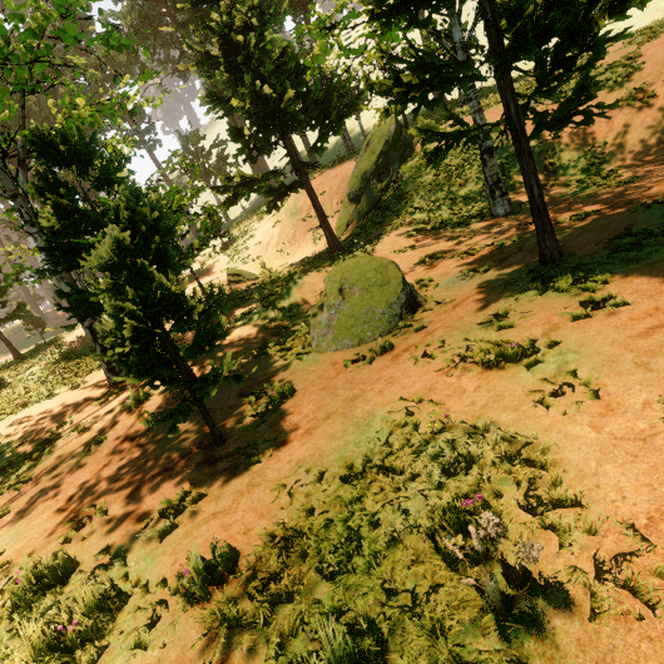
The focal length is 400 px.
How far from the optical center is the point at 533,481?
3519 mm

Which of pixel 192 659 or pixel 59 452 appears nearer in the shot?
pixel 192 659

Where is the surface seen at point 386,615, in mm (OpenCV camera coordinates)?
(393, 2066, 2899)

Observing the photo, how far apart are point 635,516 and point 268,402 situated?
18.3 ft

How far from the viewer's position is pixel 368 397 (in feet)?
20.2

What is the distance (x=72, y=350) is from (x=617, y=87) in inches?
1076

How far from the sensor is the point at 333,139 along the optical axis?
165ft

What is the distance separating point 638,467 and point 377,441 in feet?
8.29

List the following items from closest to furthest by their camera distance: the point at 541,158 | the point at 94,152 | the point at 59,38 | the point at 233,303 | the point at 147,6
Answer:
the point at 94,152 → the point at 59,38 → the point at 541,158 → the point at 233,303 → the point at 147,6

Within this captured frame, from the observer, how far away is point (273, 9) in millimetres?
15940

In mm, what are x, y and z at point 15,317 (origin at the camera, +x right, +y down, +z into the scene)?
(-19817, -886, 24638)

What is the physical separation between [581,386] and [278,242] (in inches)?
969

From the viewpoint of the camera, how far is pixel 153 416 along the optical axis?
18.8ft

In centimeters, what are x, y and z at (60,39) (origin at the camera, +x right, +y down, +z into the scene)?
(-700, -752, 1026)

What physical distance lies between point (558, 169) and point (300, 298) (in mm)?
10595

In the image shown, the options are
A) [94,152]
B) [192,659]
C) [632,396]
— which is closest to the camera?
[192,659]

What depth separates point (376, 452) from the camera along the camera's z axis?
4.84 metres

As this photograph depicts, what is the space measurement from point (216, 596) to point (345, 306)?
6484 millimetres

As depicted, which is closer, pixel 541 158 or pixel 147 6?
pixel 541 158

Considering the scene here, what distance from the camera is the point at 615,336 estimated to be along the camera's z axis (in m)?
5.11

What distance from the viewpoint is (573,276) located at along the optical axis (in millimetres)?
7300

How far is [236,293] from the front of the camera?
66.1ft

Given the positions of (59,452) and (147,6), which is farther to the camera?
(147,6)
